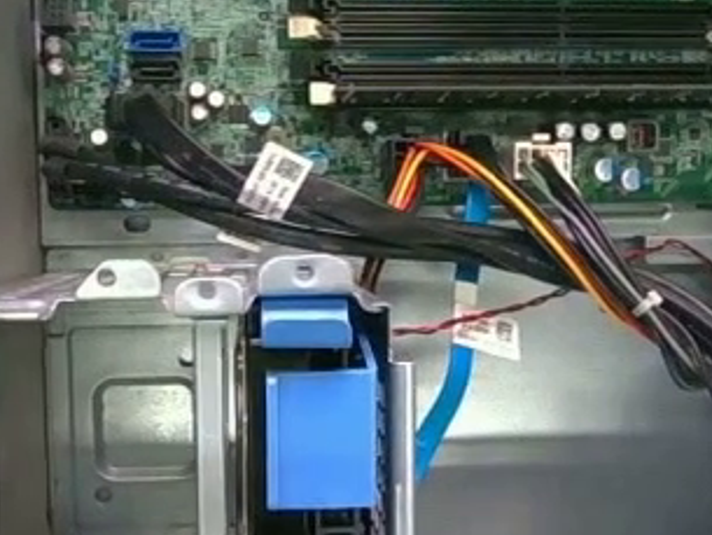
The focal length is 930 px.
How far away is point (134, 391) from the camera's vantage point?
1.052 feet

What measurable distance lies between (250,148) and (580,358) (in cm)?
14.2

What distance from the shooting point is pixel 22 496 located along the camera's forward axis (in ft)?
0.88

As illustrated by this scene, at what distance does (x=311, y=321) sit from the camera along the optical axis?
0.17 meters

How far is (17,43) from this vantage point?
0.875 feet

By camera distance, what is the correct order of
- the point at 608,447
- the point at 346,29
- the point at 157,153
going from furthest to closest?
the point at 608,447 > the point at 346,29 > the point at 157,153

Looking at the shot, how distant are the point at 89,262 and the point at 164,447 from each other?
0.07 meters

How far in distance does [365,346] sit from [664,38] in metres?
0.19

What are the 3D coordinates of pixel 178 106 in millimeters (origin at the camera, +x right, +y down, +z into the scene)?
(-57, -51, 295)

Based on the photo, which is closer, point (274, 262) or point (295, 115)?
point (274, 262)

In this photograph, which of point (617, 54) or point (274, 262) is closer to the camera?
point (274, 262)

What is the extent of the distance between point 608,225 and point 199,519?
0.666 feet

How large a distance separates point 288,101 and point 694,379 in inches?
6.01

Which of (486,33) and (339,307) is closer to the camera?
(339,307)

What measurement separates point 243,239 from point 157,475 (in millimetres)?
112

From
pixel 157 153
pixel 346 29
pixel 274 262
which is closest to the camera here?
pixel 274 262

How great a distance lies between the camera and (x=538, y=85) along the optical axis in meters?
0.31

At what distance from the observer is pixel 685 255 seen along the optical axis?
1.093 feet

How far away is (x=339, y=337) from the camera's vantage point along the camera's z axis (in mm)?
170

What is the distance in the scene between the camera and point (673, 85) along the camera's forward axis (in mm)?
313

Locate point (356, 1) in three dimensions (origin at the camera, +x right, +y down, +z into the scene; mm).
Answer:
(0, -86, 303)

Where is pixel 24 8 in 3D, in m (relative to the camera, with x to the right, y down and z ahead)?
(-0.101, -0.079, 0.278)

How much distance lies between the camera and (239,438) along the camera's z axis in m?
0.18
